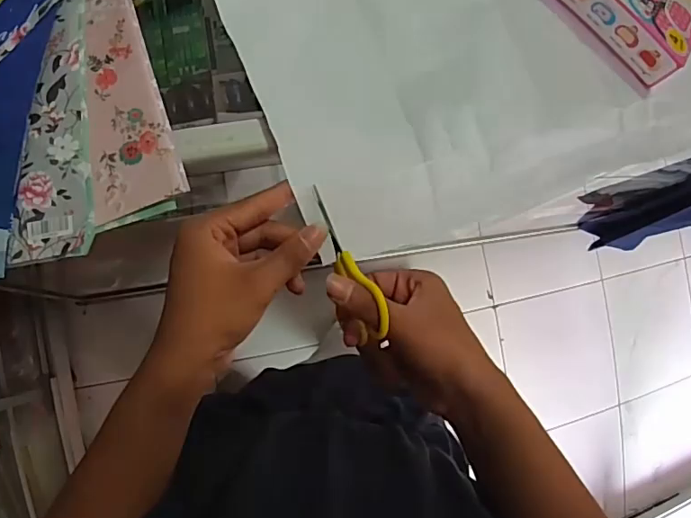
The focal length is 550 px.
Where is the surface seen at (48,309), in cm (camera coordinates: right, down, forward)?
(-70.4, 11.8, 117.9)

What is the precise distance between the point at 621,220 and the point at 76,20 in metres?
1.210

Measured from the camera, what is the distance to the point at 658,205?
1.024 metres

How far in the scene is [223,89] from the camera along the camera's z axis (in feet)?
1.928

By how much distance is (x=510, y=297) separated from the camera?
1552 mm

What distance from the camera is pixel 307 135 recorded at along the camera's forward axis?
392 mm

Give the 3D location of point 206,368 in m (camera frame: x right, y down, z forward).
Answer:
(-0.087, 0.069, 0.336)

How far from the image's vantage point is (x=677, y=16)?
419 mm

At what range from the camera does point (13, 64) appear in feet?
1.181

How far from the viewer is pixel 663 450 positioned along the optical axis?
1576mm

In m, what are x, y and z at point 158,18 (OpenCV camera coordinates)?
(-0.221, -0.302, 0.609)

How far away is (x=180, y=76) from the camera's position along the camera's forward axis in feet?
1.959

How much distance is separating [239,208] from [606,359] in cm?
155.5

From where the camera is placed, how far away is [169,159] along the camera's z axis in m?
0.373
